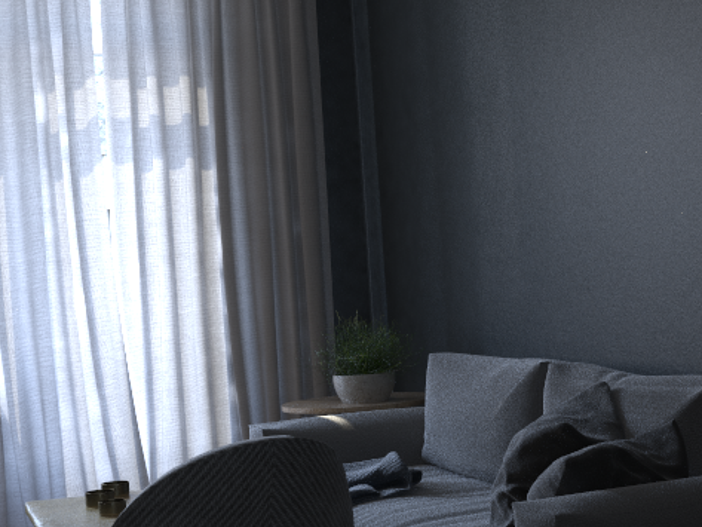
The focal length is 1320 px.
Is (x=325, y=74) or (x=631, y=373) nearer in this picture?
(x=631, y=373)

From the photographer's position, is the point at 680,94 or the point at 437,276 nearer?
the point at 680,94

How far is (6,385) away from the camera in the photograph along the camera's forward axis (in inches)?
207

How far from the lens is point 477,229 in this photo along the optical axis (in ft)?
16.0

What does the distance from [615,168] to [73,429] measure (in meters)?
2.58

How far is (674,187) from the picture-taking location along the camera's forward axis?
11.8ft

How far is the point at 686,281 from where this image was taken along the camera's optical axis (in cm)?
358

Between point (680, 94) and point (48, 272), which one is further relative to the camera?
point (48, 272)

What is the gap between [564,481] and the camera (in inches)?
107

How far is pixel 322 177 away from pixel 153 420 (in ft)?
4.20

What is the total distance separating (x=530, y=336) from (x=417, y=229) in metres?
1.06

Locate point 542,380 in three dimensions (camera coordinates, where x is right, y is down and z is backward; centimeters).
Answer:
(55, 34, -379)

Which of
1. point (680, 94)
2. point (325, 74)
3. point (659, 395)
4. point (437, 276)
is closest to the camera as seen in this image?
point (659, 395)

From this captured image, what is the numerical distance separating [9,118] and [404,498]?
8.24 ft

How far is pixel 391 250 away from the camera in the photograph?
18.8 feet

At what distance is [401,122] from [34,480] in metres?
2.08

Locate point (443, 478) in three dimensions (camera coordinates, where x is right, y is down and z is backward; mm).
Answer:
(292, 681, -4177)

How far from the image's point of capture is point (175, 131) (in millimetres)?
5537

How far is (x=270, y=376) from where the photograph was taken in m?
5.62

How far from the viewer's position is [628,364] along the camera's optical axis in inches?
153

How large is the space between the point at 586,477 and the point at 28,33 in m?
3.51

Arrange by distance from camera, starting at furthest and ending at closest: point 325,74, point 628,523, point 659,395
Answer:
1. point 325,74
2. point 659,395
3. point 628,523

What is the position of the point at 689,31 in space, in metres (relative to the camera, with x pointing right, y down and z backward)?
(0.91, -0.62, -3.49)
